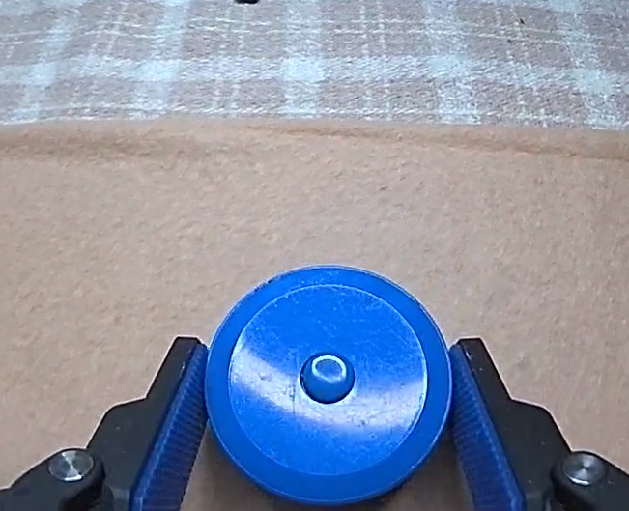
z offset pixel 280,0 from pixel 468,316: 5.9 cm
depth to the blue round disc at 328,398: 10.8 cm
depth reading for pixel 264,289: 11.8 cm
pixel 86,429 observed depth: 13.7 cm
camera depth of pixel 577,405: 13.1 cm
greater camera distance (pixel 323,184, pixel 67,82): Pixel 67,82
